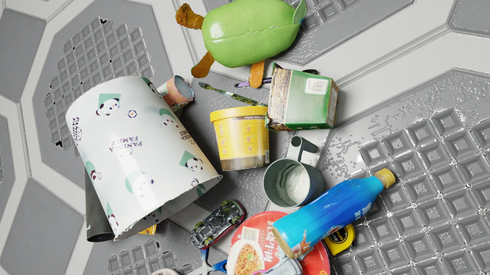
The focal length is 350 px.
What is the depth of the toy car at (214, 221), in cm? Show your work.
Endpoints: (192, 242), (241, 205)
Actual span: about 12.6 cm
Span in the image = sqrt((241 - 192)^2 + (242 - 205)^2) = 61 px
Distance from the camera = focal length * actual span / span in the image = 350 * 12.6 / 61 = 72.3 cm
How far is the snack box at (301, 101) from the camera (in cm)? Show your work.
Endpoints: (268, 96), (338, 96)
Actual span: about 12.5 cm
Span in the image = 338 - 268 = 70 px
Distance from the camera = focal length * actual span / span in the image = 350 * 12.5 / 70 = 62.5 cm
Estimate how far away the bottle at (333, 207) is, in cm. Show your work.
Endpoints: (278, 245), (393, 174)
Actual span: about 21.9 cm
Span in the image = sqrt((393 - 278)^2 + (245 - 174)^2) = 135 px
Distance from the camera = focal length * actual span / span in the image = 350 * 21.9 / 135 = 56.8 cm
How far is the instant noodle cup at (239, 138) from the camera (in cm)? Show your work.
Endpoints: (239, 106), (239, 170)
Actual span: about 12.4 cm
Span in the image = 170 - 106 = 64 px
Distance from the camera = focal length * actual span / span in the image = 350 * 12.4 / 64 = 67.8 cm
